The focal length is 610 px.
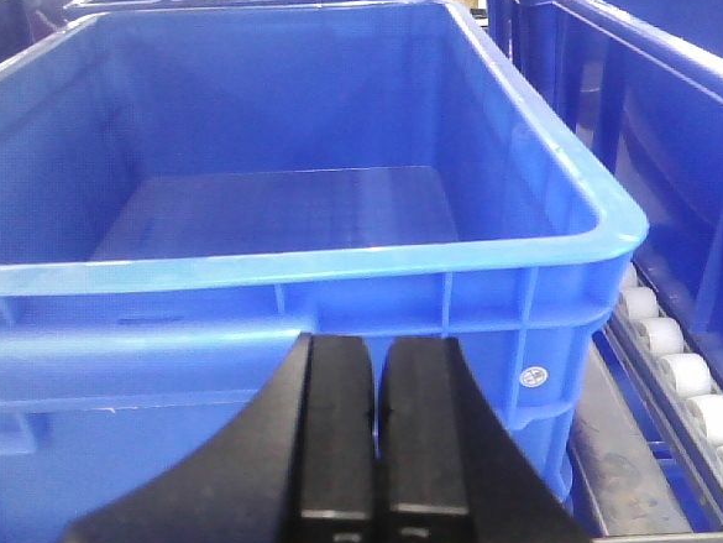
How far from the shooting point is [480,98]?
0.39m

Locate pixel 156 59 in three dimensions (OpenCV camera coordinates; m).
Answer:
(-0.183, -0.188, 0.537)

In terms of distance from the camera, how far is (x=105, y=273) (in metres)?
0.18

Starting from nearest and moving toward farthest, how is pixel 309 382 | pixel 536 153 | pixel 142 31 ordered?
pixel 309 382 → pixel 536 153 → pixel 142 31

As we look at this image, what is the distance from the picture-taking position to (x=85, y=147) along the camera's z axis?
0.48 m

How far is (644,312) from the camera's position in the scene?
44.6cm

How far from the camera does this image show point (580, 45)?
1.759 ft

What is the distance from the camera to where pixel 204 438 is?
23.3 cm

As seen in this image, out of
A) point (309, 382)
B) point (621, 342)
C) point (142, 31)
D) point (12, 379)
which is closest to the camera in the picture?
point (309, 382)

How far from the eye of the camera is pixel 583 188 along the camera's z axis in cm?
22.4

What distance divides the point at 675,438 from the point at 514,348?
0.668 ft

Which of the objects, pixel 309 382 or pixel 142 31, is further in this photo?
pixel 142 31

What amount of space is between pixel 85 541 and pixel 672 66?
0.41 m

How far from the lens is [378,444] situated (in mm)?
89

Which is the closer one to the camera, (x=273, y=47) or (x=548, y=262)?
(x=548, y=262)

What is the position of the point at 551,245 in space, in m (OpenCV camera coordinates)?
(0.060, -0.008, 0.194)

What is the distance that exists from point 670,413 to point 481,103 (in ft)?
0.72

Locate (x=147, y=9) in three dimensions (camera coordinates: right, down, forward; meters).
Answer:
(-0.184, -0.226, 0.519)

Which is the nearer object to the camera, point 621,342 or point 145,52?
point 621,342

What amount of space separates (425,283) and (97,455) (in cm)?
14.0

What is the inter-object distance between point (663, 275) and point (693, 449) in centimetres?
14.5

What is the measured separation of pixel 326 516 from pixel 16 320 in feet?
0.53

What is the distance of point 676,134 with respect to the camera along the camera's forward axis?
388 millimetres
